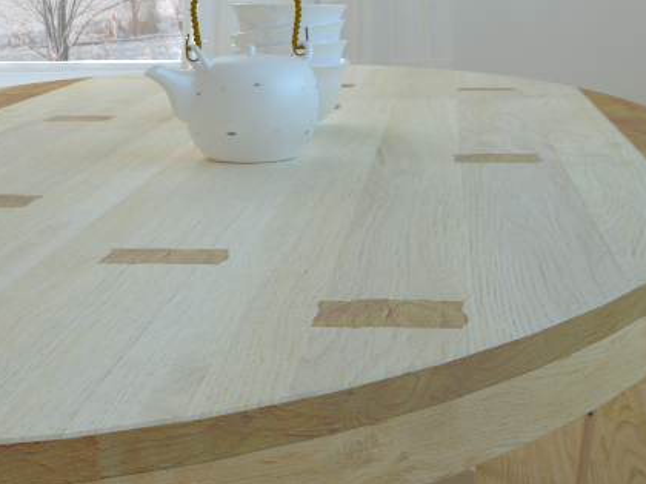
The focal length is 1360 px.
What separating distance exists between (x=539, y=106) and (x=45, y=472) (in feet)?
4.58

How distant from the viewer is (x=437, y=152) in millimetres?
1497

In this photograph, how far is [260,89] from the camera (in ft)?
4.60

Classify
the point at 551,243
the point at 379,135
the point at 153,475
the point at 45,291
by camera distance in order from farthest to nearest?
1. the point at 379,135
2. the point at 551,243
3. the point at 45,291
4. the point at 153,475

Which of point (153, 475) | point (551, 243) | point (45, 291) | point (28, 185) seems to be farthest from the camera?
point (28, 185)

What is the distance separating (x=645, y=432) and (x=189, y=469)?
7.26 ft

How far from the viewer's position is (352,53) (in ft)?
12.6

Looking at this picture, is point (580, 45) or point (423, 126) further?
point (580, 45)

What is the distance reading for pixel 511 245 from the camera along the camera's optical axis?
102cm

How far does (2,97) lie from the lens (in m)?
2.17

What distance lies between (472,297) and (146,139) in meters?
0.85

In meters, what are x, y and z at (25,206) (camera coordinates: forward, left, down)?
(1.21, 0.26, -0.03)

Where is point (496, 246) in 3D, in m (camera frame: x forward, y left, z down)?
(1.02, -0.13, 0.00)

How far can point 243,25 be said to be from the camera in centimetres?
171

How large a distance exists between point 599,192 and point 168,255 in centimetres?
43

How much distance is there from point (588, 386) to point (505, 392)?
9 centimetres

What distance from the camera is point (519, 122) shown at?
1757mm

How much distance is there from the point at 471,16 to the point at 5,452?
339 centimetres

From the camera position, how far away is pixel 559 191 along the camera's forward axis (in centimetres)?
125

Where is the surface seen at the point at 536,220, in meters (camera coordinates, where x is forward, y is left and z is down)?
(1.11, -0.17, -0.02)

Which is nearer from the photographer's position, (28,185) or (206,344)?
(206,344)

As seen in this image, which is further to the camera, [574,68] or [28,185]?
[574,68]

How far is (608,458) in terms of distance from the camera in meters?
2.61
